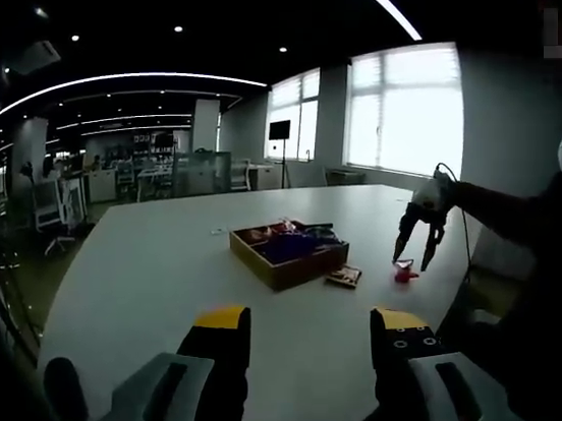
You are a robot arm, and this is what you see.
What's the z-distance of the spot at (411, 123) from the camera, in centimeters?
Somewhere near 207.2 centimeters.

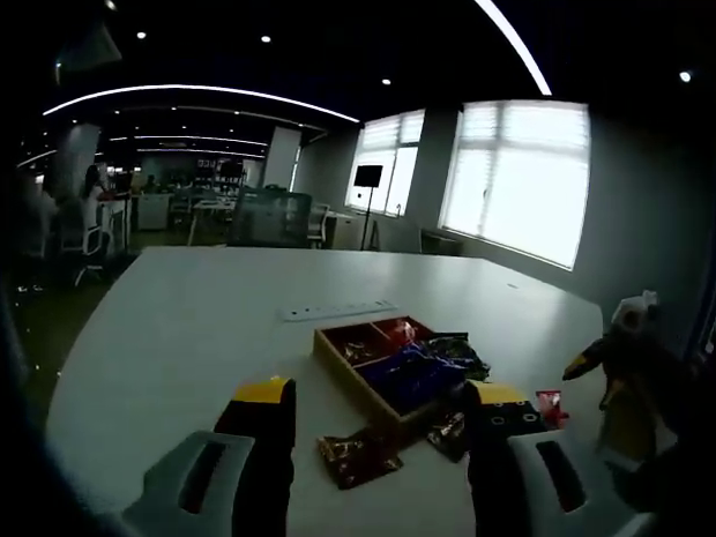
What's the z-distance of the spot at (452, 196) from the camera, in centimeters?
Somewhere near 276.0 centimeters.

